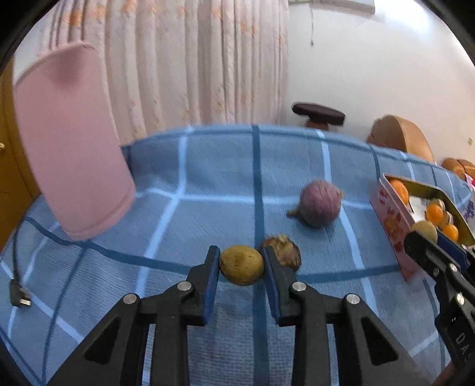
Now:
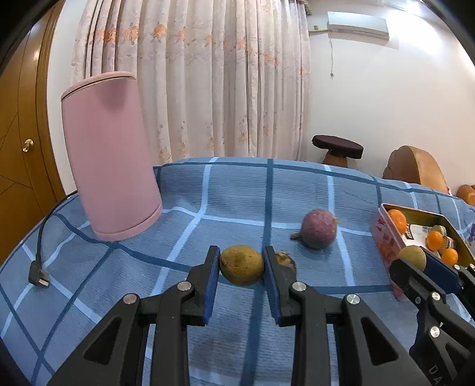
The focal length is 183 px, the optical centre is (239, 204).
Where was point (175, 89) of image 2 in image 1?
[146, 64]
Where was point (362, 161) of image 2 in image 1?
[343, 128]
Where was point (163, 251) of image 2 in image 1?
[140, 246]
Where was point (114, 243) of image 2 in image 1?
[86, 243]
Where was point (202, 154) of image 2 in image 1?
[177, 127]
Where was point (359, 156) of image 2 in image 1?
[341, 124]
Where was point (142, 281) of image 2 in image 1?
[121, 286]
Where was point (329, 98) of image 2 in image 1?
[309, 66]
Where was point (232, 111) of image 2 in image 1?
[207, 81]
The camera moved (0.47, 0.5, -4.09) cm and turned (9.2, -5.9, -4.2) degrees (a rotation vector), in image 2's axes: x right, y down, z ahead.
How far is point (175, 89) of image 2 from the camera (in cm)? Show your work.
Match in image 1: (146, 64)
Lens distortion: too large to triangulate
Estimated depth ≈ 81.8 cm
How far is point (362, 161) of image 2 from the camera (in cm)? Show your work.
Match in image 1: (343, 128)
Lens distortion: too large to triangulate
Estimated depth ≈ 204.6 cm
